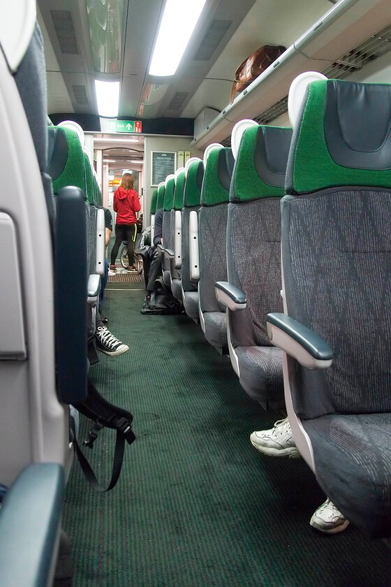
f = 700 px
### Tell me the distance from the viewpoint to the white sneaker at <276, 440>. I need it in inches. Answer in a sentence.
The white sneaker at <276, 440> sits 84.9 in from the camera.

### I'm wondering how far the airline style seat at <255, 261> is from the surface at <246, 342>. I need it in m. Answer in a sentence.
As the crow flies, the surface at <246, 342> to the airline style seat at <255, 261> is 0.277 m.

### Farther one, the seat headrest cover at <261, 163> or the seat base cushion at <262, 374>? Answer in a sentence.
Between the seat base cushion at <262, 374> and the seat headrest cover at <261, 163>, the one that lies farther from the camera is the seat headrest cover.

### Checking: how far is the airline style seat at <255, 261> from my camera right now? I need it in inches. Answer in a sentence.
From the viewpoint of this photo, the airline style seat at <255, 261> is 90.8 in away.

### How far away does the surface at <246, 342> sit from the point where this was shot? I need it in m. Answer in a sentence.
From the lens, the surface at <246, 342> is about 2.220 m away.

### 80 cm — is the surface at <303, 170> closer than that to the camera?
no

